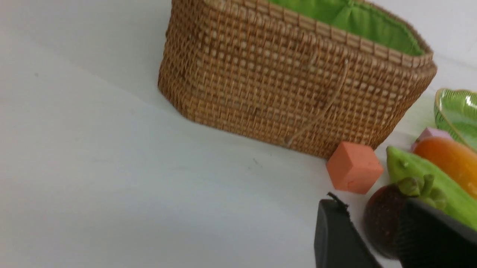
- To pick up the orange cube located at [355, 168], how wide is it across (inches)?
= 1.9
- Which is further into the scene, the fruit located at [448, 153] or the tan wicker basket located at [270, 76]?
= fruit
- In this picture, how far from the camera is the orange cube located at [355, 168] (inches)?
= 12.5
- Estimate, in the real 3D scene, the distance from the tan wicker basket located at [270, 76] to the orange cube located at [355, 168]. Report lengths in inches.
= 4.6
